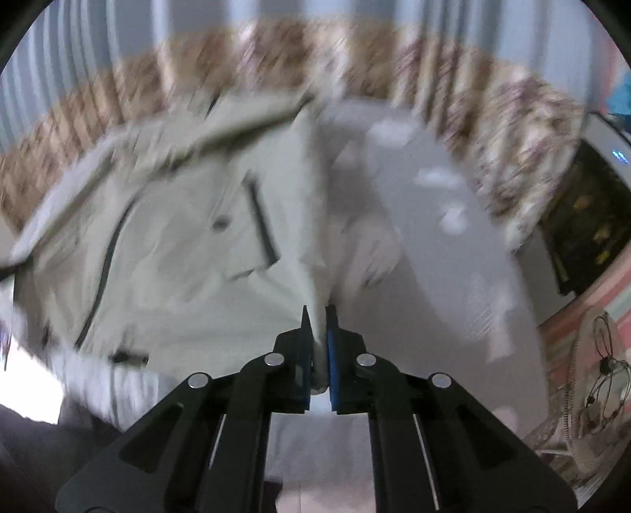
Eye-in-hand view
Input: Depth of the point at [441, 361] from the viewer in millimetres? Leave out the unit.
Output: 152
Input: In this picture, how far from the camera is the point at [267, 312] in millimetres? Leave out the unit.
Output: 163
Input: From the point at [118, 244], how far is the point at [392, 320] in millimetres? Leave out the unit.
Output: 281
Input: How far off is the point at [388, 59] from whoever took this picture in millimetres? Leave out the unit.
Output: 543
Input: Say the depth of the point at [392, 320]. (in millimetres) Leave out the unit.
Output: 176
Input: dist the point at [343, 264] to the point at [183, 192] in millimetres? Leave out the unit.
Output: 199
